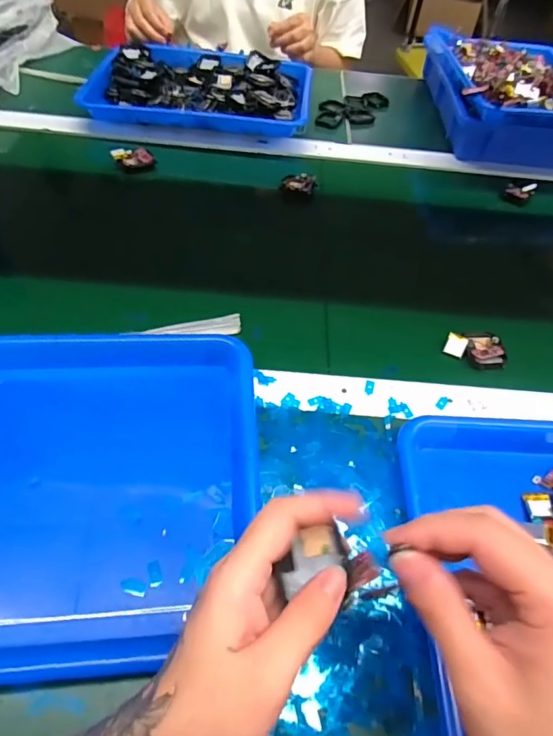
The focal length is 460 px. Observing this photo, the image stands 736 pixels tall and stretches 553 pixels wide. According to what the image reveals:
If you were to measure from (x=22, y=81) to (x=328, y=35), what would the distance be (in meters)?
0.590

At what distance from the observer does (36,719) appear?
271 millimetres

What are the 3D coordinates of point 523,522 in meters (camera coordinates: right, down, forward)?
(0.190, 0.119, 0.357)

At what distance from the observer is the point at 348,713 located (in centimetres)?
28.2

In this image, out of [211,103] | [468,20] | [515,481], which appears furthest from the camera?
[468,20]

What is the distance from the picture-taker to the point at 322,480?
371mm

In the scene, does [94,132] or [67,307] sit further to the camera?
[94,132]

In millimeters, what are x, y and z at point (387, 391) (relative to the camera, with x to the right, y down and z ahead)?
(102, 22, 425)

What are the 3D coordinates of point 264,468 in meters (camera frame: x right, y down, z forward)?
(-0.010, 0.081, 0.375)

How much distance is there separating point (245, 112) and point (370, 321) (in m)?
0.388

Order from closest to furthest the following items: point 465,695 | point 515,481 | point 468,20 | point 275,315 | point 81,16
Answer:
point 465,695 < point 515,481 < point 275,315 < point 81,16 < point 468,20

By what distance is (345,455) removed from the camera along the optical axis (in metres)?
0.384

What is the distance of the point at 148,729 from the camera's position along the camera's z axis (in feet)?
0.650

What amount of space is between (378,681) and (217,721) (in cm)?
14.1

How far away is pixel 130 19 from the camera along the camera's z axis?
0.763 metres

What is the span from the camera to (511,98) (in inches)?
23.22

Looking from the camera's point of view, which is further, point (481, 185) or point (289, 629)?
point (481, 185)

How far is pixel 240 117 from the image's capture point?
65.0 centimetres

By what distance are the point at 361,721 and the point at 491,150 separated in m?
0.702

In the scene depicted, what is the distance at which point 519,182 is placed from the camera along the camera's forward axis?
0.640m

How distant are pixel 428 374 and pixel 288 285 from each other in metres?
0.369

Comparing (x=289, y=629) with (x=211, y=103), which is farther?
(x=211, y=103)

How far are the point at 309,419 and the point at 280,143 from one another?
0.458 m
